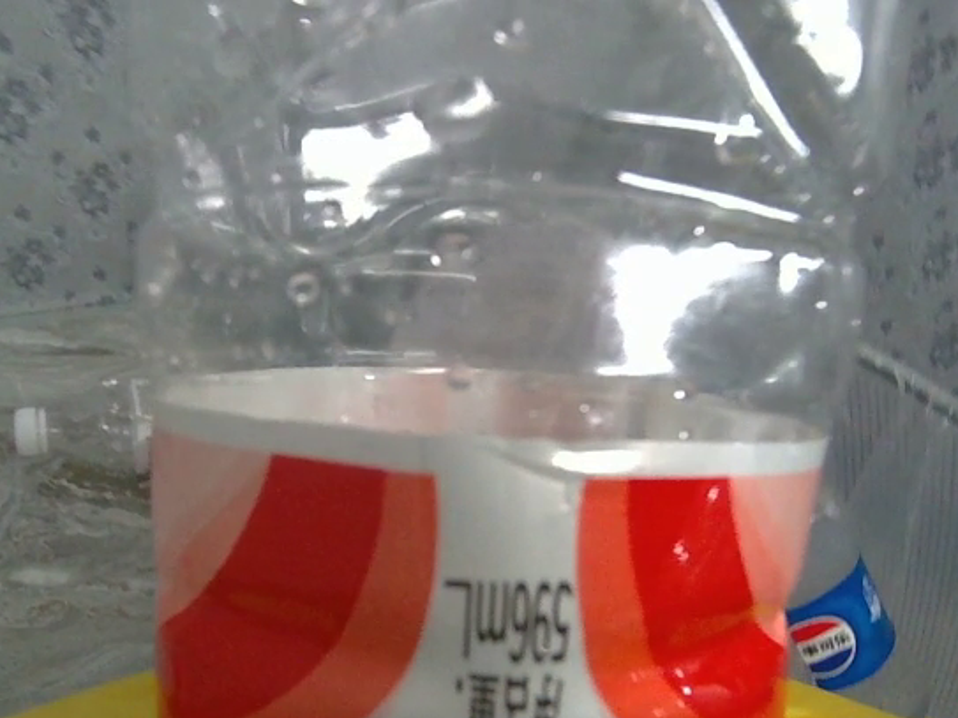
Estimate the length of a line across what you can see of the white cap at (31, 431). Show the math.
Actual size ≈ 3.1 cm
Endpoints: (31, 408), (31, 456)
Apparent size = 456 − 408 = 48 px
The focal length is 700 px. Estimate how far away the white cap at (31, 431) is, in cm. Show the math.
Distance = focal length × actual size / apparent size = 700 × 3.1 / 48 = 45.2 cm
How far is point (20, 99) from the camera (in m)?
0.506
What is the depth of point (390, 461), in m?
0.054
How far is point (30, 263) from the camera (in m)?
0.589
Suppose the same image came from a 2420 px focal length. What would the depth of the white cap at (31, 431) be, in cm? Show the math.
Distance = focal length × actual size / apparent size = 2420 × 3.1 / 48 = 156.3 cm
